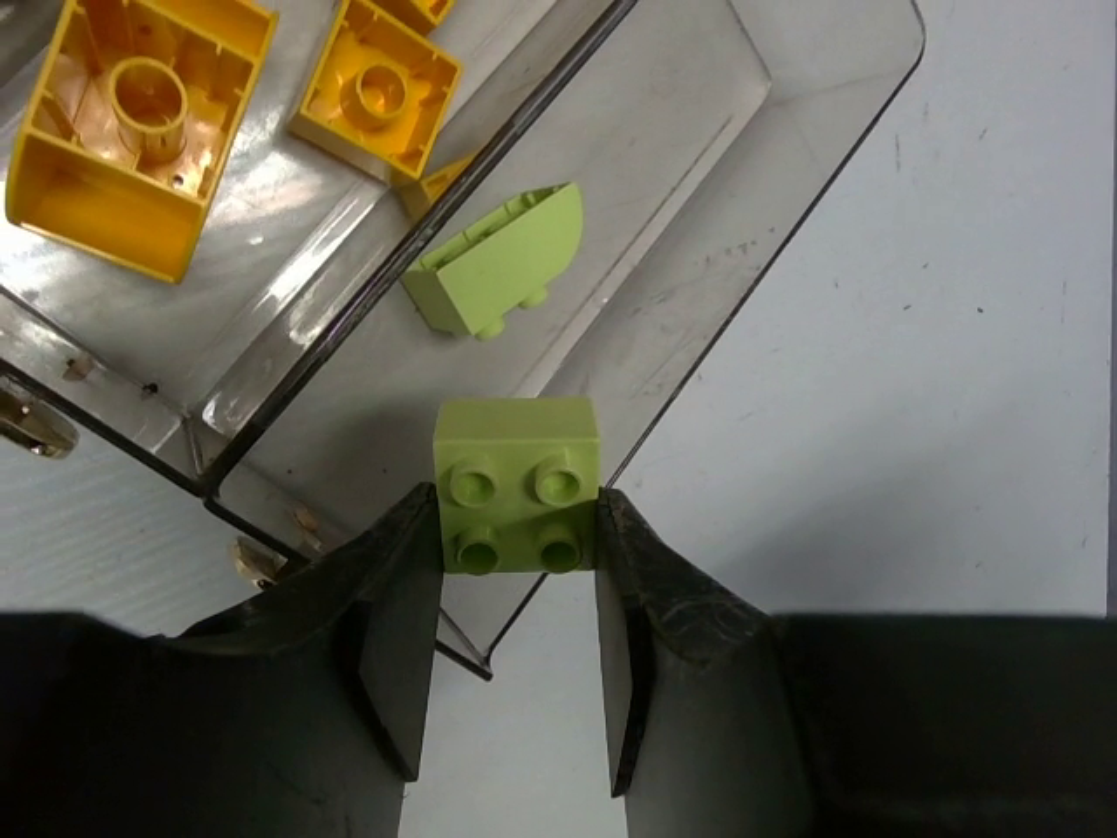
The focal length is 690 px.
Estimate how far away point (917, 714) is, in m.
0.03
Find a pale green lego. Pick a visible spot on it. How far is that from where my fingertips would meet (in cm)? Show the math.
Where the fingertips would meet: pixel (520, 502), depth: about 14.9 cm
Pale green lego: pixel (517, 461), depth: about 12.9 cm
Ahead = object depth - fingertip depth = 12.9 - 14.9 = -2.0 cm
Right of the fingertips: about 0.0 cm
Down from the fingertips: about -1.0 cm
Total distance = sqrt(ahead^2 + right^2 + down^2) = sqrt((-2.0)^2 + 0.0^2 + (-1.0)^2) = 2.2 cm
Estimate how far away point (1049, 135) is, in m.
0.35
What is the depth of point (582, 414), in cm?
13.7
